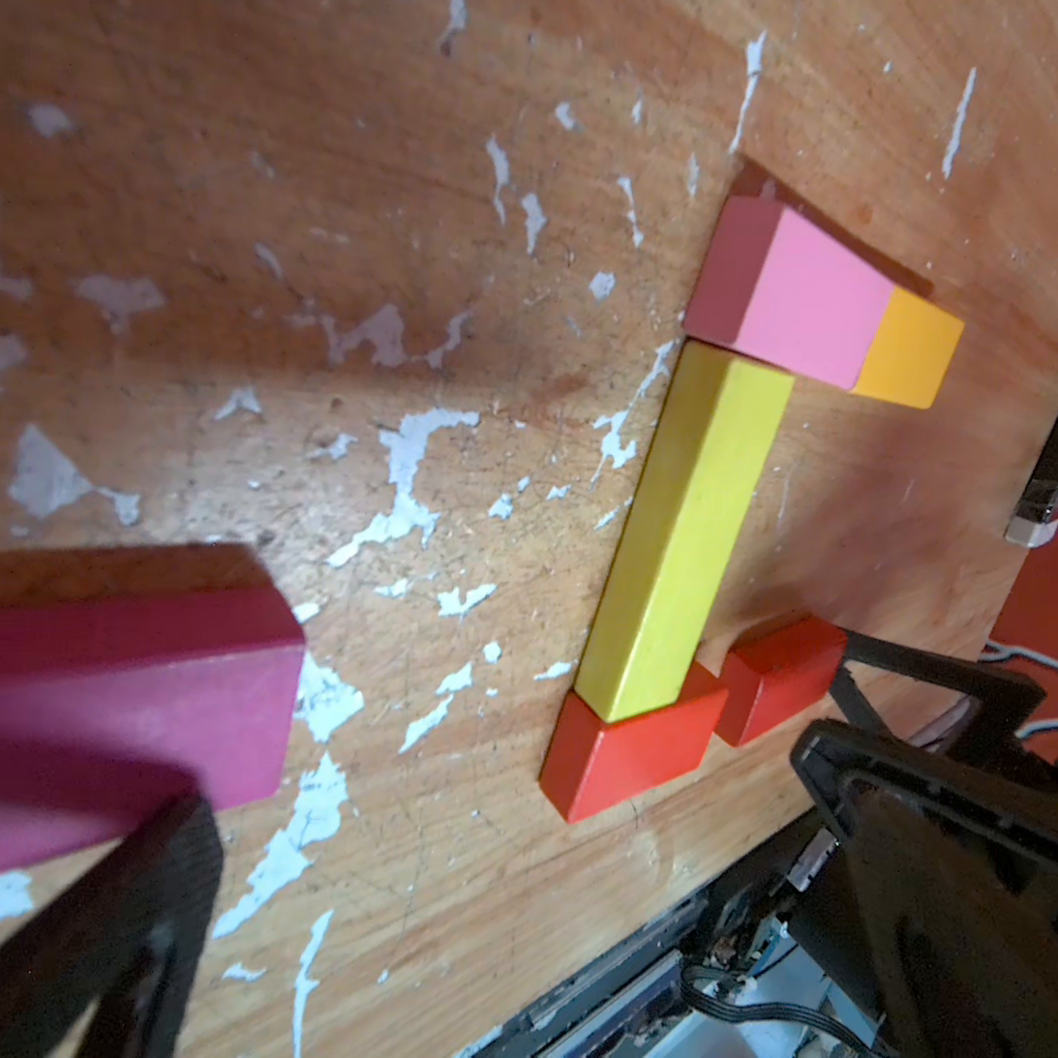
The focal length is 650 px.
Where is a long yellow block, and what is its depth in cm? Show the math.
Location: (725, 402)
Edge pixels: (619, 720), (740, 356)
Size in pixels = sqrt((740 - 619)^2 + (720 - 356)^2) = 384 px
True size ≈ 8.8 cm
Distance = focal length * true size / size in pixels = 650 * 8.8 / 384 = 14.9 cm
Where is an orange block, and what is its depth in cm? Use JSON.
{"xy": [609, 761], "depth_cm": 16.8}
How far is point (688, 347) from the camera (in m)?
0.146
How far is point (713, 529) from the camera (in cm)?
15.9
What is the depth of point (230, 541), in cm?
9.9
